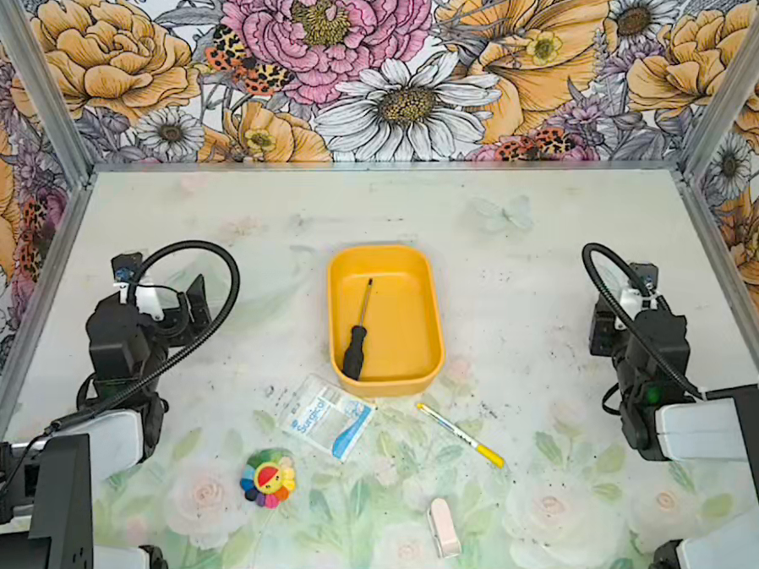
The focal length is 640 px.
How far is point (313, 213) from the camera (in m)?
1.173
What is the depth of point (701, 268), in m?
1.108
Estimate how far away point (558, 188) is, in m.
1.228
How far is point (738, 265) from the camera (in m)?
1.149
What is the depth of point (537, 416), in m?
0.926
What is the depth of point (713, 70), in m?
1.123
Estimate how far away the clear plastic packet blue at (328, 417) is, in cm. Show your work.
Edges: (294, 398), (361, 436)
True size ~ 11.0 cm
Size in pixels = sqrt((361 - 294)**2 + (436 - 398)**2) = 77 px
Depth = focal length * true size / size in pixels = 640 * 11.0 / 77 = 91.4 cm
